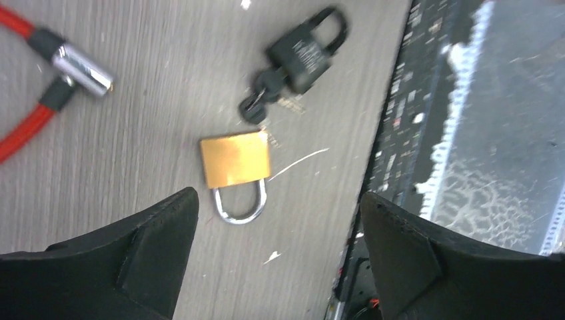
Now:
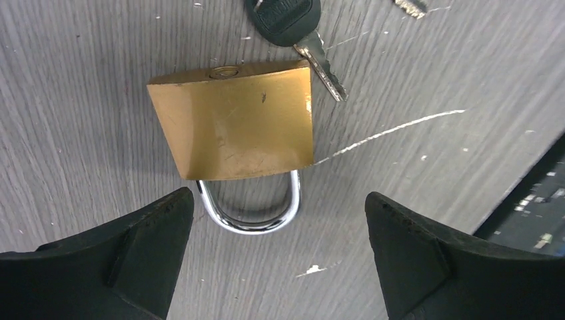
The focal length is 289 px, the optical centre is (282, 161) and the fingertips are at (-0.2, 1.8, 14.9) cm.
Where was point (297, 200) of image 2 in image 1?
[263, 199]
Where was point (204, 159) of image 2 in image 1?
[221, 174]
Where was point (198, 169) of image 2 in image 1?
[218, 179]
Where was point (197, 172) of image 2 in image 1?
[217, 181]
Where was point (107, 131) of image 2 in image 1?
[169, 168]
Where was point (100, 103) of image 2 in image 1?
[169, 153]
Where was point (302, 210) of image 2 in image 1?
[265, 208]
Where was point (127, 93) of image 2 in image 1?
[183, 148]
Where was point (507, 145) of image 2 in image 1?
[350, 164]
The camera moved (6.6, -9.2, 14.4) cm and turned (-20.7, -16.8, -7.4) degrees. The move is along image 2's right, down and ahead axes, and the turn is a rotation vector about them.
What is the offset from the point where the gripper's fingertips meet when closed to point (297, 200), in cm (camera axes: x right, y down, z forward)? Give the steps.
Same point in image 1: (263, 199)
Lens distortion: small
Without the rotation = (263, 199) rotated by (20.7, 16.8, 7.4) degrees = (352, 95)
Disparity in y = 95 - 200 = -105 px
Pixels from centre = 95 - 161 = -66 px
Depth = (focal length × move down - pixels from centre × move ahead) / disparity = (289 × (-9.2) - (-66) × 14.4) / (-105) = (-2658.8 - (-950.4)) / (-105) = -1708.4 / (-105) = 16.3 cm
Right of the camera = (x - centre x) × depth / focal length = (297 - 282) × 16.3 / 289 = 0.8 cm
Down from the camera = (y - centre y) × depth / focal length = (200 - 161) × 16.3 / 289 = 2.2 cm
Offset = (right, down, depth) - fingertips = (0.8, 2.2, 16.3) - (-0.2, 1.8, 14.9) = (1.0, 0.4, 1.4) cm
Would closing now pinch that exact spot? maybe
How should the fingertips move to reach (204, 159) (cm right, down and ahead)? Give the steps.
Same point in image 1: (221, 174)
Lens distortion: small
Without the rotation = (221, 174) rotated by (20.7, 16.8, 7.4) degrees = (312, 64)
Disparity in x = 312 - 204 = 108 px
Pixels from centre = 312 - 282 = 30 px
Depth = (focal length × move right - pixels from centre × move ahead) / disparity = (289 × 6.6 - 30 × 14.4) / 108 = (1907.4 - 432) / 108 = 1475.4 / 108 = 13.7 cm
Right of the camera = (x - centre x) × depth / focal length = (204 - 282) × 13.7 / 289 = -3.7 cm
Down from the camera = (y - centre y) × depth / focal length = (159 - 161) × 13.7 / 289 = -0.1 cm
Offset = (right, down, depth) - fingertips = (-3.7, -0.1, 13.7) - (-0.2, 1.8, 14.9) = (-3.5, -1.9, -1.2) cm
Would closing now pinch that exact spot? no
